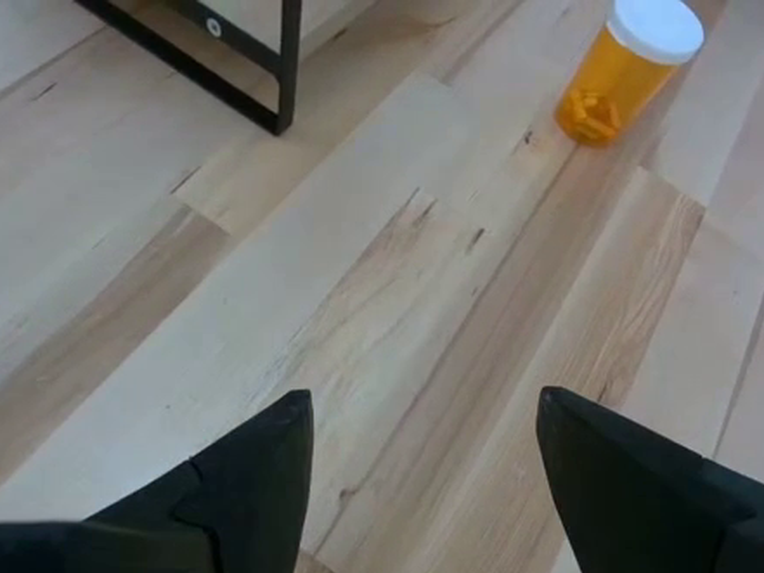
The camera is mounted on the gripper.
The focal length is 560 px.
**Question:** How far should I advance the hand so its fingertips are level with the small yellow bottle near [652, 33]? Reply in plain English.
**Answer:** The along-axis distance from the fingertips to the small yellow bottle near [652, 33] works out to 18.5 centimeters.

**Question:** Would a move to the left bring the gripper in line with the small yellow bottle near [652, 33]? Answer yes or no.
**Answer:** No.

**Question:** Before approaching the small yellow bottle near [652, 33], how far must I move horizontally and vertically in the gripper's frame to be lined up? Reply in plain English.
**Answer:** To line the gripper up with the small yellow bottle near [652, 33] in its own frame, it should move 11.5 centimeters to the right and 9.1 centimeters up.

